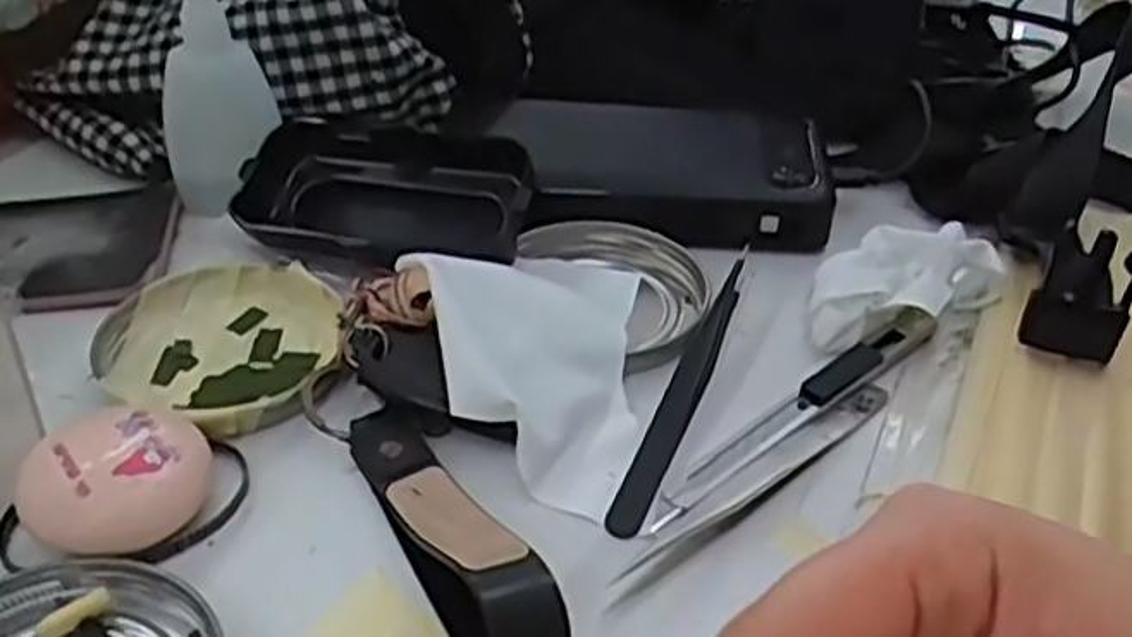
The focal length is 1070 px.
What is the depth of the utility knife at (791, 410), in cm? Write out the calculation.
Edge pixels: (641, 534), (937, 322)
Real span across the line of sight: about 11.4 cm
Span in the image = sqrt((937 - 641)^2 + (534 - 322)^2) = 364 px
Distance = focal length * real span / span in the image = 1070 * 11.4 / 364 = 33.5 cm
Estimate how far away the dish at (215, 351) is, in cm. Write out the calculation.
Edge pixels: (89, 351), (338, 349)
Real span across the line of sight: about 8.2 cm
Span in the image = sqrt((338 - 89)^2 + (351 - 349)^2) = 249 px
Distance = focal length * real span / span in the image = 1070 * 8.2 / 249 = 35.2 cm
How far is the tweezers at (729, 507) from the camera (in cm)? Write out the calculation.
Edge pixels: (605, 592), (883, 389)
Real span across the line of sight: about 10.0 cm
Span in the image = sqrt((883 - 605)^2 + (592 - 389)^2) = 344 px
Distance = focal length * real span / span in the image = 1070 * 10.0 / 344 = 31.1 cm
